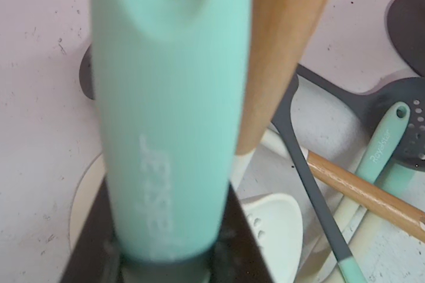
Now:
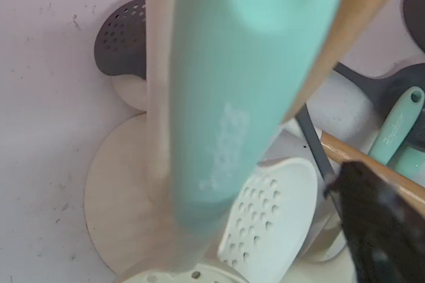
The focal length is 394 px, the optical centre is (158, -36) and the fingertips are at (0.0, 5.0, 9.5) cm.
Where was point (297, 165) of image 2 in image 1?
[278, 202]
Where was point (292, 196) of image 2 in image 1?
[276, 237]
